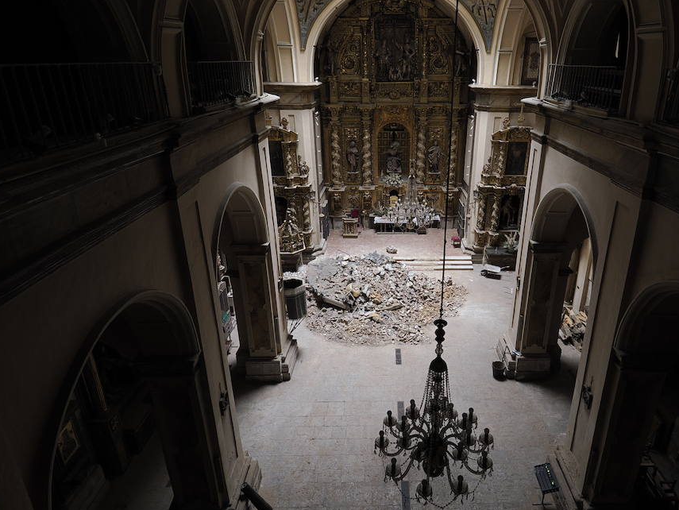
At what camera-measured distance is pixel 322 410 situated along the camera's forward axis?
32.8ft

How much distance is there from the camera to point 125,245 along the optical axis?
16.6 feet

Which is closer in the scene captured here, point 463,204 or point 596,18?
point 596,18

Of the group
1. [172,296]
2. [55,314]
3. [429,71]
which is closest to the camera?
[55,314]

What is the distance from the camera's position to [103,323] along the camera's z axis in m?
4.66

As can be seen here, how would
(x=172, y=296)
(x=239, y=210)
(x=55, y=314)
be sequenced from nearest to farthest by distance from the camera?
(x=55, y=314), (x=172, y=296), (x=239, y=210)

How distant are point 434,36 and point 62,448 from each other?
16.2 metres

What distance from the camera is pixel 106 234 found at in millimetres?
4636

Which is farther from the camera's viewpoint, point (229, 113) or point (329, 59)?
point (329, 59)

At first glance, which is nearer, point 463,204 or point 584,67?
point 584,67

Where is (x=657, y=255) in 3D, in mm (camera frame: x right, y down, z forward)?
(3507, 2, 5409)

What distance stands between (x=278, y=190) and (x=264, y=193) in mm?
7071

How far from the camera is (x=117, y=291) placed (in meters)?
4.93

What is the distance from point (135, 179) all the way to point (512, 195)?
13507mm

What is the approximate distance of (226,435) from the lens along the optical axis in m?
7.54

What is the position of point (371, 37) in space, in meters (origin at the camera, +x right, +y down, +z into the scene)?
(1.16, -7.60, 18.19)

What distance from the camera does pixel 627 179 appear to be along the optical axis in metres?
5.80

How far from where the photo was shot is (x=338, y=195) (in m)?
20.2

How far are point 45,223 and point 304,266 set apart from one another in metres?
12.8

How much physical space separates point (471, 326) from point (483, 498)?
5432 millimetres

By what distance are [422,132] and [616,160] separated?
13784 millimetres

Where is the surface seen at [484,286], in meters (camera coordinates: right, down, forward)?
(4.33, 0.92, 15.19)

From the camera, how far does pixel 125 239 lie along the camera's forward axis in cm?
503
